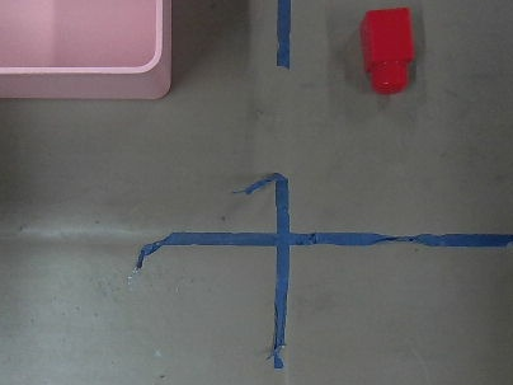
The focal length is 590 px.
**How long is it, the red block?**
Approx. 2.4in.

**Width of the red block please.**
Approx. 1.4in.

